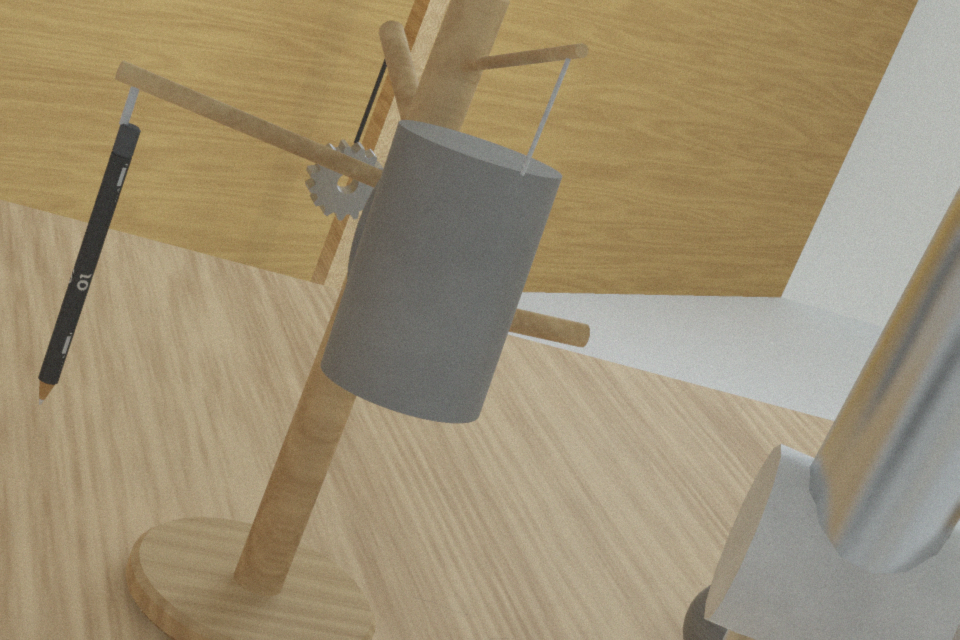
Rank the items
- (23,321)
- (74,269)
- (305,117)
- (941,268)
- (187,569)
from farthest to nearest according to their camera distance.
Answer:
(305,117) → (23,321) → (187,569) → (74,269) → (941,268)

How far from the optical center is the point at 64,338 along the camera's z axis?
69.3cm

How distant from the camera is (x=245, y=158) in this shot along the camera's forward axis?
3.831 metres

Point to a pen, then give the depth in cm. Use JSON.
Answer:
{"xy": [88, 257], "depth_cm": 68.2}

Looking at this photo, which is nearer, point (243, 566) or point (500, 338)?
point (500, 338)

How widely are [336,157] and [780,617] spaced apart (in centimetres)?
25.5

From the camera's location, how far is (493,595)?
883mm

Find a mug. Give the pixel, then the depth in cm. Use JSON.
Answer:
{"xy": [437, 272], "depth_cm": 61.7}

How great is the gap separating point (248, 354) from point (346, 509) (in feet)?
0.617

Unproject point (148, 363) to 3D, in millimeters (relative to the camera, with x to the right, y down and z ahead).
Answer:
(-194, 25, 993)

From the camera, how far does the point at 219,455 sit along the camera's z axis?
915mm

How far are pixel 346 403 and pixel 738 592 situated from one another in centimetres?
19.8

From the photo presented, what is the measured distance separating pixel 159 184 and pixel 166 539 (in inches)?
117.46

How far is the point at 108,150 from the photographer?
3536 millimetres

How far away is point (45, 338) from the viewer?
0.971m

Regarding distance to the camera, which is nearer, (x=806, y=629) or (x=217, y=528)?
(x=806, y=629)

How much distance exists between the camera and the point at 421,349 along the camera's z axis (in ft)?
2.044

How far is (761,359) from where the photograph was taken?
5187mm

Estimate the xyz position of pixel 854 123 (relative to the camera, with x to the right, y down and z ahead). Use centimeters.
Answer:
(128.9, -67.6, 583.6)
